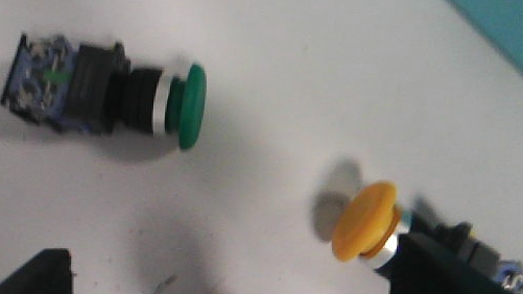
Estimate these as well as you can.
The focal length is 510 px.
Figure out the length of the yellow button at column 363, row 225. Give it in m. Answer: I'd say 0.036 m.
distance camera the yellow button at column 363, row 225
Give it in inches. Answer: Looks like 7.7 in.
